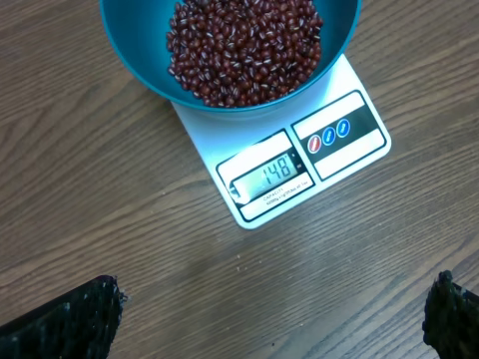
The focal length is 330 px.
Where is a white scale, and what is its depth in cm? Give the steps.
Position in the image: (280, 150)
Edge pixels: (207, 169), (362, 86)
Apparent span = sqrt((362 - 207)^2 + (169 - 86)^2) = 176 px
Real span: about 15.1 cm
Depth = focal length * real span / apparent span = 330 * 15.1 / 176 = 28.3 cm
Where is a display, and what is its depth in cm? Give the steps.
Position in the image: (278, 170)
Edge pixels: (238, 192), (292, 163)
Apparent span = sqrt((292 - 238)^2 + (192 - 163)^2) = 61 px
Real span: about 5.2 cm
Depth = focal length * real span / apparent span = 330 * 5.2 / 61 = 28.1 cm
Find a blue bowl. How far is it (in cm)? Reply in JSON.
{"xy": [134, 18], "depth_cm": 22.9}
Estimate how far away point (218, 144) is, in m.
0.275
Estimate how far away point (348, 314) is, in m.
0.281
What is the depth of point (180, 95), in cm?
24.0
